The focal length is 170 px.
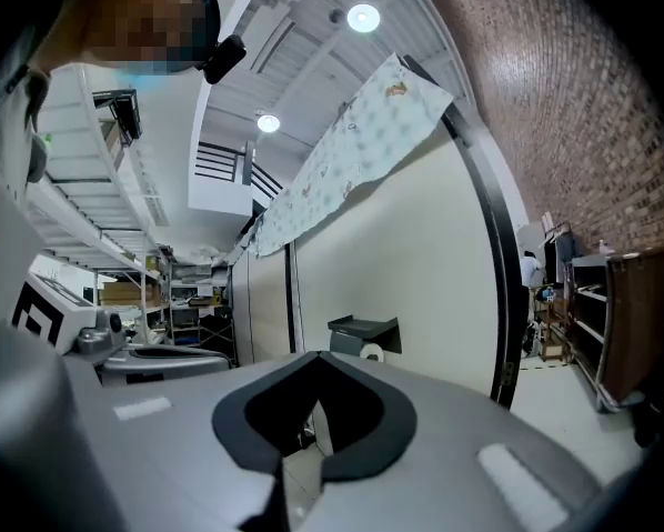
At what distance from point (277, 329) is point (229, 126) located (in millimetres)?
4999

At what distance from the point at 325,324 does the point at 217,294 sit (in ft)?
9.70

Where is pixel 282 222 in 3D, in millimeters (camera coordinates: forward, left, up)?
(991, 303, 269)

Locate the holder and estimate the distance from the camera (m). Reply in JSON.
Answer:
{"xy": [361, 331], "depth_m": 0.359}

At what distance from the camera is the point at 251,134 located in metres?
3.51

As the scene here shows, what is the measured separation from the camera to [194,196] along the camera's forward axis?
6.335 feet

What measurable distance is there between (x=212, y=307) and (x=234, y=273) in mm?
1294

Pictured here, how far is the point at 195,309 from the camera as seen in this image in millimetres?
2452

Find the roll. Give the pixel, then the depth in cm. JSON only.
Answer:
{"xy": [374, 352], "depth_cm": 37.1}

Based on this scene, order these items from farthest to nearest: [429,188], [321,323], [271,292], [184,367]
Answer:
[271,292], [321,323], [429,188], [184,367]

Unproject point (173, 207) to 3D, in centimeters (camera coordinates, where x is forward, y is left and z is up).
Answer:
(184.1, 235.2, 90.5)

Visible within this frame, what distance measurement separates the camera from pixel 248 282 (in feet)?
5.07

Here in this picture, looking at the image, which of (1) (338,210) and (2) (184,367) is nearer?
(2) (184,367)

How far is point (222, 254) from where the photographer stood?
2.82 metres

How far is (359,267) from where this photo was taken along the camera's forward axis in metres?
0.52

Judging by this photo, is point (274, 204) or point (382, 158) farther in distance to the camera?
point (274, 204)

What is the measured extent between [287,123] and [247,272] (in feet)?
14.26

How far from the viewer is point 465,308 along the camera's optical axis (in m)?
0.26

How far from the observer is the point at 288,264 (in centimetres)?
95.6
